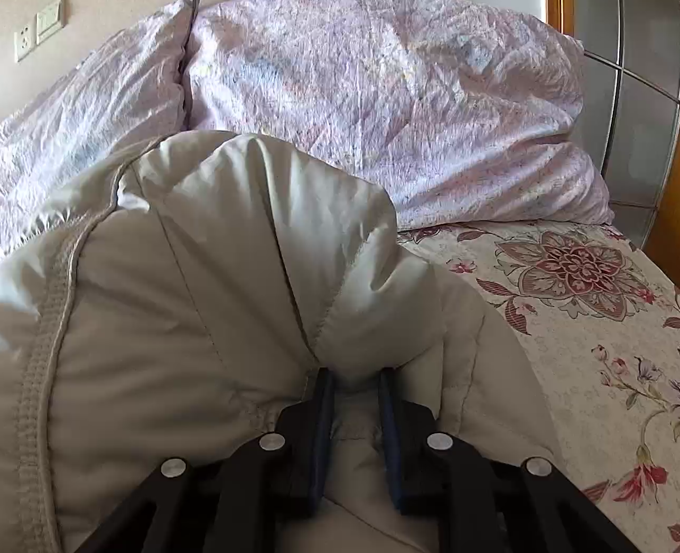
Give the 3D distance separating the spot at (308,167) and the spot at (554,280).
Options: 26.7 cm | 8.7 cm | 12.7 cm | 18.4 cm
26.7 cm

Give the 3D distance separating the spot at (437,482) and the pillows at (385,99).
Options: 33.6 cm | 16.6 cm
33.6 cm

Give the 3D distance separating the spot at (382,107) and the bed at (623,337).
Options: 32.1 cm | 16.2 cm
32.1 cm

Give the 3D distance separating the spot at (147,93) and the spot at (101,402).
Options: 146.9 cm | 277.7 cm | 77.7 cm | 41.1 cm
41.1 cm

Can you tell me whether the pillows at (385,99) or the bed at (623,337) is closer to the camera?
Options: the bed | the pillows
the bed

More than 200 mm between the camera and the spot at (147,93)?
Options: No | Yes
Yes

